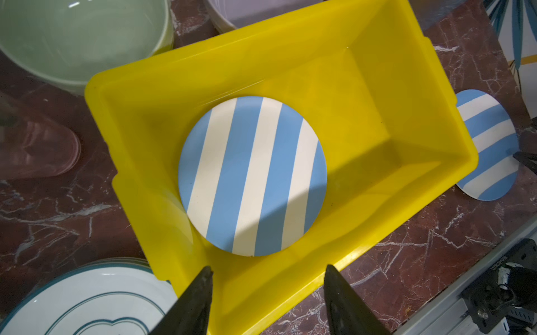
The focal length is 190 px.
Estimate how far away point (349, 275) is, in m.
0.290
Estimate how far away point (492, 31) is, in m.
0.417
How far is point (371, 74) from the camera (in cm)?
30.4
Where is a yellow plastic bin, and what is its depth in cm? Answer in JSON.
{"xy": [139, 95], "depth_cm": 18.0}
